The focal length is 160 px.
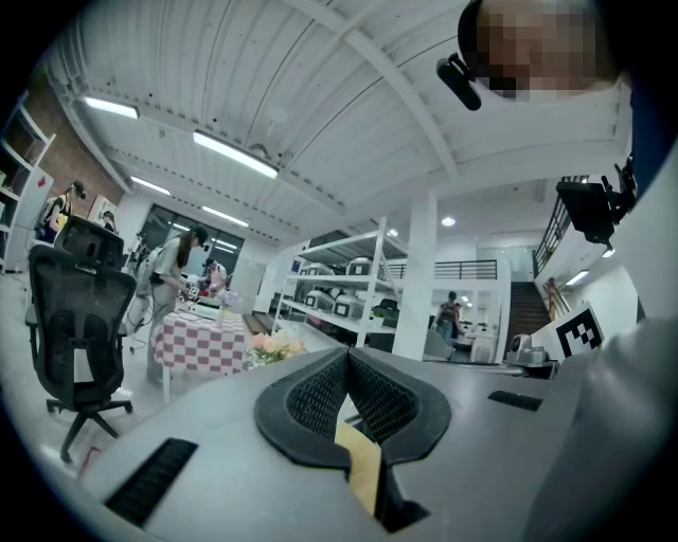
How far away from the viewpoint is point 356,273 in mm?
1654

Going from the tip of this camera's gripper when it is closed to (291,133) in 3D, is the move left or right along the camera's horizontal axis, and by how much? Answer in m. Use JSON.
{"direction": "left", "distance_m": 0.641}

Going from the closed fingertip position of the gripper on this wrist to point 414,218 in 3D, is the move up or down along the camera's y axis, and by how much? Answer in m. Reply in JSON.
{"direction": "up", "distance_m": 0.648}

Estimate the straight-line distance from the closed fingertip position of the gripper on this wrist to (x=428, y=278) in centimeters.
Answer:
162.1

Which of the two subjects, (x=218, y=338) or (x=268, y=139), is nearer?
(x=218, y=338)

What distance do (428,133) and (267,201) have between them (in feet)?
10.791

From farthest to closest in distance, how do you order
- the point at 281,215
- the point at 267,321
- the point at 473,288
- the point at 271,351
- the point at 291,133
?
1. the point at 473,288
2. the point at 267,321
3. the point at 281,215
4. the point at 291,133
5. the point at 271,351

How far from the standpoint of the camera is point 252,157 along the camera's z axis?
61.37 inches

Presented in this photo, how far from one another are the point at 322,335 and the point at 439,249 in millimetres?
7010

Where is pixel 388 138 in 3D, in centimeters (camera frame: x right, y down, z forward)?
(49.8, -146.7, 145.6)

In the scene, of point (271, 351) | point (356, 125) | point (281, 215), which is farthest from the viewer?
point (281, 215)

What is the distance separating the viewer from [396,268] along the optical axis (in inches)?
312.72

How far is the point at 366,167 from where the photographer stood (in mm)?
1970

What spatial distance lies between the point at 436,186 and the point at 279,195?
2786 millimetres

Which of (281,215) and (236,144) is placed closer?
(236,144)

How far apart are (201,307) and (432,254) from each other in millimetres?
2297

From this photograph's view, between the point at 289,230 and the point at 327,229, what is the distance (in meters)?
1.401

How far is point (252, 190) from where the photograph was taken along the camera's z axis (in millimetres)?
2858

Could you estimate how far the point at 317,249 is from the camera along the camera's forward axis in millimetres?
2276

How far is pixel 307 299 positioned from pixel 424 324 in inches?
60.16

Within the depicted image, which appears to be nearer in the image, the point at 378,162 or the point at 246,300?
the point at 378,162

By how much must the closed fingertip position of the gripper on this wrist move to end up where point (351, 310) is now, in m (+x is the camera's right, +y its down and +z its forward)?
(0.074, 0.379, 1.549)

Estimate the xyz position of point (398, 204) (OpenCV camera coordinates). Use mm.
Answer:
(835, -982, 2255)

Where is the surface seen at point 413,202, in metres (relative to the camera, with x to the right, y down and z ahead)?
(0.863, -0.826, 1.799)

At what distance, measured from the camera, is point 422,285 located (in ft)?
4.813

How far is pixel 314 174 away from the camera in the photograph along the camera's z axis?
2.264 metres

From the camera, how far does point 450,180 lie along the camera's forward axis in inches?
59.86
